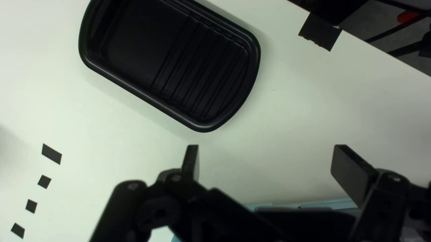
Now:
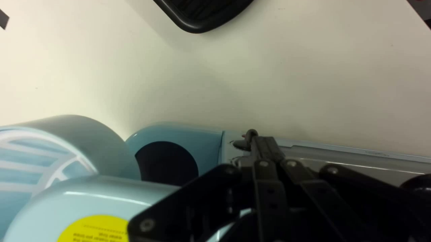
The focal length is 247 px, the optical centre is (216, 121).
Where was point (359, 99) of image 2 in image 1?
[372, 147]
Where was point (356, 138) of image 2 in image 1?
hidden
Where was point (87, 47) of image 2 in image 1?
[126, 162]
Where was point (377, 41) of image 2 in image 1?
[370, 94]
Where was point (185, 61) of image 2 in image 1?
[206, 153]
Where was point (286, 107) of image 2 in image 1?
[305, 170]
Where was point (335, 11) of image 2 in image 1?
[323, 80]
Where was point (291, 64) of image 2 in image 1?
[298, 132]
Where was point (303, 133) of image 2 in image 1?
[329, 190]
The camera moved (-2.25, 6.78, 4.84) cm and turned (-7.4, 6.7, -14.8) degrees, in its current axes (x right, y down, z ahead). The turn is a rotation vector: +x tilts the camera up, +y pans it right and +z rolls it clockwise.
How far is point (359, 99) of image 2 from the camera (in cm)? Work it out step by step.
Match in image 1: (372, 147)
Lens distortion: small
Corrected for the turn = (372, 147) rotated by (7.4, -6.7, 14.8) degrees = (326, 147)
Shift in y = 147 - 99 = 48 px
Pixels from centre = 147 - 121 = 26 px
Depth = (focal length × move down - pixels from centre × move ahead) / shift = (247 × 6.78 - 26 × 4.84) / 48 = (1674.66 - 125.84) / 48 = 1548.82 / 48 = 32.3 cm
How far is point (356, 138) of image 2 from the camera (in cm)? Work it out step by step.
Match in image 1: hidden, so can't triangulate
Depth by eye ≈ 32.9 cm
